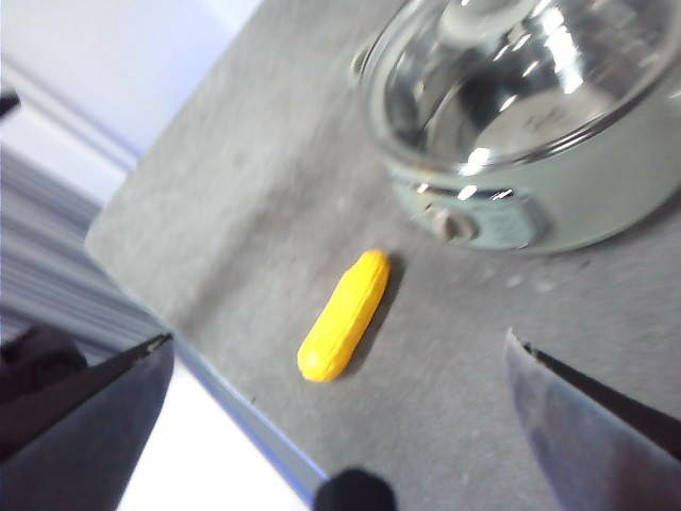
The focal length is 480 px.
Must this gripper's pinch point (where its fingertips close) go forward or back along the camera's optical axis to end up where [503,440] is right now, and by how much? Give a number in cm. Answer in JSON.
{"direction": "forward", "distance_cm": 21.1}

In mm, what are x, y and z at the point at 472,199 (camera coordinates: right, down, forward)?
(83, -36, 321)

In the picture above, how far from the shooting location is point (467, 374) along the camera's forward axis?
38.1cm

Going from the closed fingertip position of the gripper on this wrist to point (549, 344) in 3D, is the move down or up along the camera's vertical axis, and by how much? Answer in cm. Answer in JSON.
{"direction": "down", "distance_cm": 4.2}

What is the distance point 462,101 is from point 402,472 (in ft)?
1.089

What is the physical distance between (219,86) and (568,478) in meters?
0.855

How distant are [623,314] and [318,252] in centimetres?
29.8

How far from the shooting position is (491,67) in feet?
1.439

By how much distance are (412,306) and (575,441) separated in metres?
0.336

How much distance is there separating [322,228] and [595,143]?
1.049ft

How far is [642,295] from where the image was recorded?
34.2cm

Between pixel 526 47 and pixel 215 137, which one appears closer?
pixel 526 47

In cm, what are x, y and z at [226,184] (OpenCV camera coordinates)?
(-17.5, -9.9, 68.4)

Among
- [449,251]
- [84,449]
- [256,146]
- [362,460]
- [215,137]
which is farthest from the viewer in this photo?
[215,137]

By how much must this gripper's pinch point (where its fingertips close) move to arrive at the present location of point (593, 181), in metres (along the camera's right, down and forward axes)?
(0.151, -0.071, 0.164)

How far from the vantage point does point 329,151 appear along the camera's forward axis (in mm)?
603

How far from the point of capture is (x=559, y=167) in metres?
0.287

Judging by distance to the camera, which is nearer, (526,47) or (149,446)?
(526,47)

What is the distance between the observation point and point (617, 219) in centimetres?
33.3

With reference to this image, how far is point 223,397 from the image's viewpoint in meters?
0.506

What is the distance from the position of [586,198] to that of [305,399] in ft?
0.961

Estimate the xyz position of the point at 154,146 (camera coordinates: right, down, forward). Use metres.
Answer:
(-0.347, -0.192, 0.861)

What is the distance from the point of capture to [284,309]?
1.691 ft

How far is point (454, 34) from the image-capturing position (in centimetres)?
34.1

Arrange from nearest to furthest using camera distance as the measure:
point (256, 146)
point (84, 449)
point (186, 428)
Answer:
point (84, 449) → point (186, 428) → point (256, 146)

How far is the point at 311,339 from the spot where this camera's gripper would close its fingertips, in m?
0.304
